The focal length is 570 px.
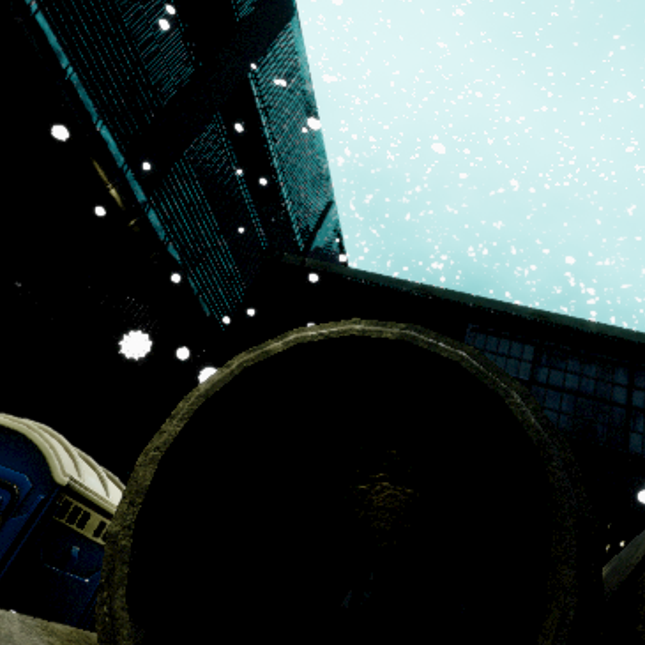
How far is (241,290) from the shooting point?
52.7ft

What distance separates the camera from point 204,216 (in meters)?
13.5

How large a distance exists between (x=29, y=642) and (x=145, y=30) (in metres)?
10.5

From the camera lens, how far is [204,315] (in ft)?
38.6

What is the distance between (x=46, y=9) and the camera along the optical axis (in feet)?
27.3

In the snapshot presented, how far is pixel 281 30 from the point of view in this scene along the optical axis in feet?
45.8

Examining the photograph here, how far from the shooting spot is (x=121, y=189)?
342 inches

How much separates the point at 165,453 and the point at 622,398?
770 cm

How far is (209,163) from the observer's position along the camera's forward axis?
13058 mm

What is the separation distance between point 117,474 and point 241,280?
5691 millimetres

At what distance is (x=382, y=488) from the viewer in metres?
4.94

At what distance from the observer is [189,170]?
12480 millimetres

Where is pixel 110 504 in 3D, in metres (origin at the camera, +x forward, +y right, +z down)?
(5.39, -1.83, 1.54)

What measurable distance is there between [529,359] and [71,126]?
7.48 metres

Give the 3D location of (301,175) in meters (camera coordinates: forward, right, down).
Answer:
(17.69, -0.65, -4.74)

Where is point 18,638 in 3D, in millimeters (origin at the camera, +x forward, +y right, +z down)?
(2187, -1023, 1056)

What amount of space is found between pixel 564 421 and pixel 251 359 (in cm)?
682
